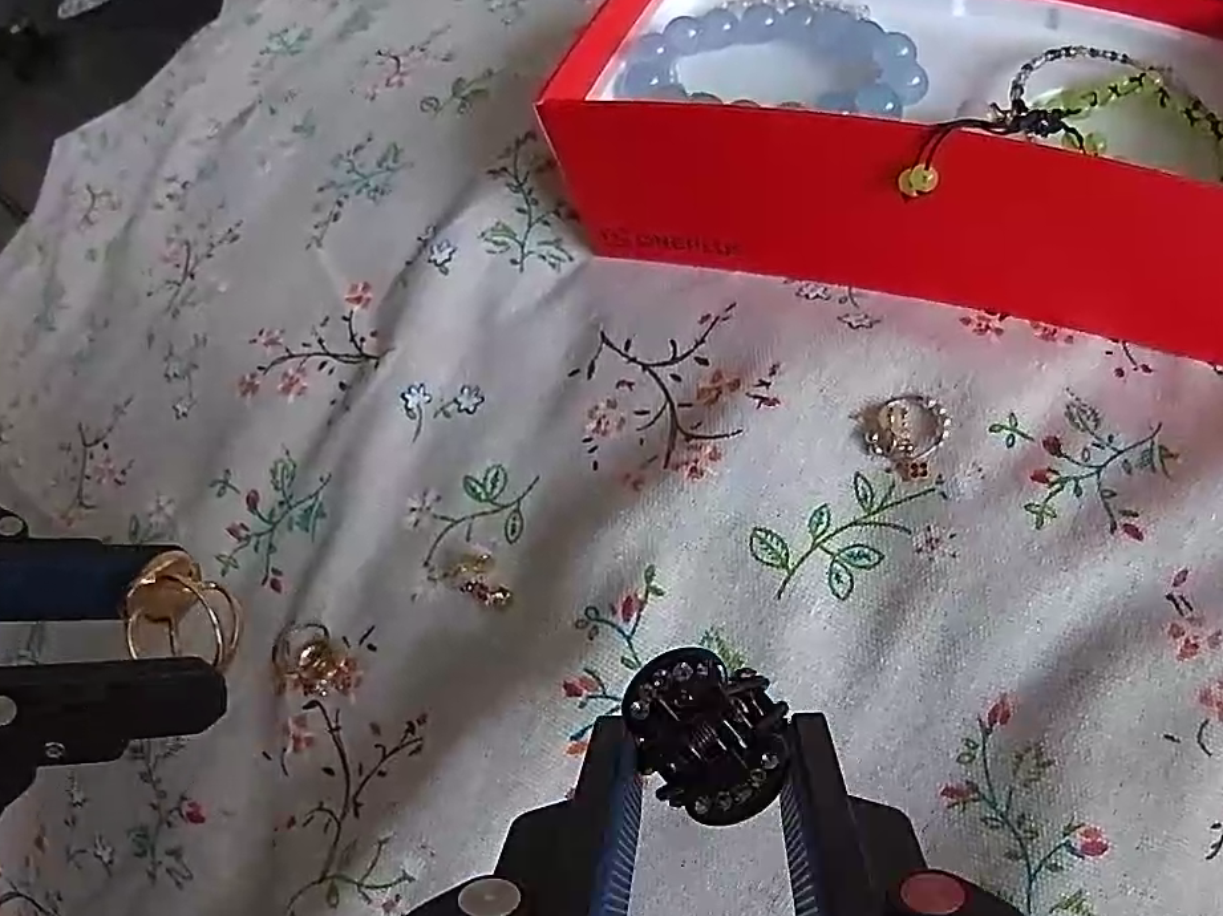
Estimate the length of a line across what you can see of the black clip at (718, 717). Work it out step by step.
True size: about 2.3 cm
Edge pixels: (664, 800), (751, 669)
Apparent size = sqrt((751 - 664)^2 + (800 - 669)^2) = 157 px
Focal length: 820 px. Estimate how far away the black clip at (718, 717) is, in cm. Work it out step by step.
Distance = focal length * true size / apparent size = 820 * 2.3 / 157 = 12.0 cm
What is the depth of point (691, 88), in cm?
19.5
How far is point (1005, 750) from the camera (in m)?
0.153
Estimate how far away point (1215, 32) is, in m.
0.167
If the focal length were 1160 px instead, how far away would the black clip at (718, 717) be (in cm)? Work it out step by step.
Distance = focal length * true size / apparent size = 1160 * 2.3 / 157 = 17.0 cm
